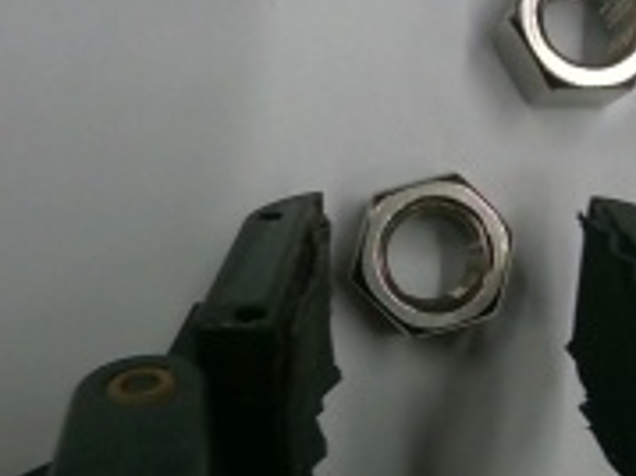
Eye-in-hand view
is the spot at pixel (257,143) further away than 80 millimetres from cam Yep
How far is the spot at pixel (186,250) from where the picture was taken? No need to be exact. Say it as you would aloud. One hundred fifteen millimetres
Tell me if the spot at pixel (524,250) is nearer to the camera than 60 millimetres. Nope
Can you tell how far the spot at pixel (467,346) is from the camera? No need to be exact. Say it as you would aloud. One hundred fourteen millimetres
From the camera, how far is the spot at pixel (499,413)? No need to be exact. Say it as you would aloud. One hundred fourteen millimetres
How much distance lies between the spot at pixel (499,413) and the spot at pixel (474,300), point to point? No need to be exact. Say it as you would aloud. Twenty millimetres
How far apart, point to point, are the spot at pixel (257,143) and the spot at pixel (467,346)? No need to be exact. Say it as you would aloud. Forty-three millimetres
